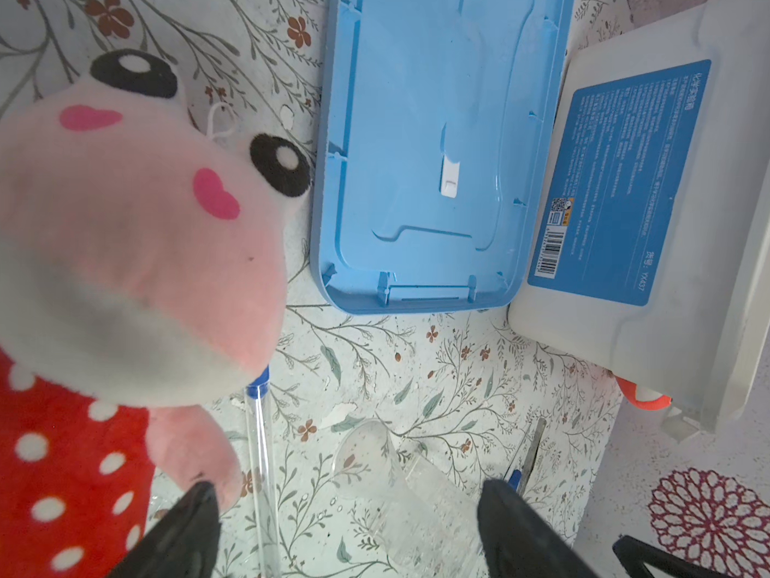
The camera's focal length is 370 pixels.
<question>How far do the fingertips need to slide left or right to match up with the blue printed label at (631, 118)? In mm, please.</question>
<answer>right: 243 mm</answer>
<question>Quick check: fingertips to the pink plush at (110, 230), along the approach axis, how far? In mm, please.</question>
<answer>approx. 33 mm</answer>
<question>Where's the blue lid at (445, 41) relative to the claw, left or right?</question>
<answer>right</answer>
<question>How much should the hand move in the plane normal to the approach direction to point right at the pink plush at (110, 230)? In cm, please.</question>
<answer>left: 6.3 cm and up: 5.8 cm</answer>
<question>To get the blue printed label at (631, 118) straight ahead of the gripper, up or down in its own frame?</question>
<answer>up</answer>
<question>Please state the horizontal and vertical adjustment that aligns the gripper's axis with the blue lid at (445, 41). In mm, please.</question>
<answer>right: 69 mm and up: 120 mm</answer>
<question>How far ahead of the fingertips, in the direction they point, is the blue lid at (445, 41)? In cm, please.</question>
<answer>approx. 24.4 cm</answer>
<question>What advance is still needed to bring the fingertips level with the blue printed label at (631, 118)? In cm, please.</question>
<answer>approx. 27.8 cm</answer>
